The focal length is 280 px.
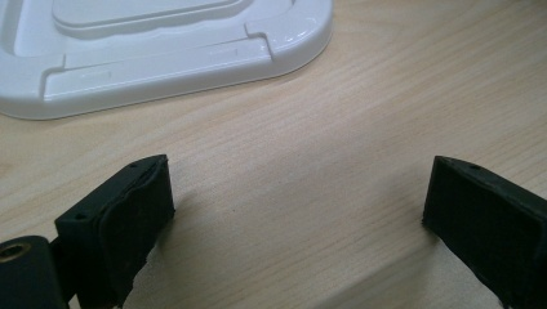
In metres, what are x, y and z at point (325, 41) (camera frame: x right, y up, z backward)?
(0.025, 0.053, -0.132)

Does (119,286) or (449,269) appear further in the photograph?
(449,269)

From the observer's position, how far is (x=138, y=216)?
0.229 feet

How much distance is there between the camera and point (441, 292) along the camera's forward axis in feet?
0.290

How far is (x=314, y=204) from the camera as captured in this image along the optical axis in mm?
102

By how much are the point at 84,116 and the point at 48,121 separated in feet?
0.049

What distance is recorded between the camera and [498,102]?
0.399ft

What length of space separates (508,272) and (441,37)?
0.120m

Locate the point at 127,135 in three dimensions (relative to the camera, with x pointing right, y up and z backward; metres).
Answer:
(-0.060, 0.008, -0.115)

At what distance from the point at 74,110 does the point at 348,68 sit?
0.122 meters

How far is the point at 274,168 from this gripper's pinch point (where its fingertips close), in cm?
1.1

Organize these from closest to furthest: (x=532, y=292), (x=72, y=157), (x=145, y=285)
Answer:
(x=532, y=292) < (x=145, y=285) < (x=72, y=157)

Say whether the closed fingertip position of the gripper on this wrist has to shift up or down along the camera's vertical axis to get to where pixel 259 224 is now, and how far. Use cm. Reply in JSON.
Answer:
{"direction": "down", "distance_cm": 1.7}

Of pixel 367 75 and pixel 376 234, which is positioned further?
pixel 367 75

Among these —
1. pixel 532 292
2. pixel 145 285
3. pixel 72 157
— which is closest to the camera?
pixel 532 292

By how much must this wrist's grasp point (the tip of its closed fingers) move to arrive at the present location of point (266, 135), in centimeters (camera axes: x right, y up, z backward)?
(-1.3, 1.5, -0.1)

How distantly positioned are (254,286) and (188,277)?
22 millimetres

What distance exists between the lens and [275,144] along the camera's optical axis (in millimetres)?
113

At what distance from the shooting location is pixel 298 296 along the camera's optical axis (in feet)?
0.290

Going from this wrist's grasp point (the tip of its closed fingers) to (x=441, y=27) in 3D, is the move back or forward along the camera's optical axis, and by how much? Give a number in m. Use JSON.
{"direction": "forward", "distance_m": 0.029}

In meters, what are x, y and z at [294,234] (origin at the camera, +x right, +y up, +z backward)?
(0.007, -0.028, -0.097)

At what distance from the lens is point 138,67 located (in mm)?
118

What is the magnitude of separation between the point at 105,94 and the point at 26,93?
0.094ft

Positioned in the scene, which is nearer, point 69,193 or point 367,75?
point 69,193

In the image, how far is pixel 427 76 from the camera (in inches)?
5.05

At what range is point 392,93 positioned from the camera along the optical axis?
0.124m
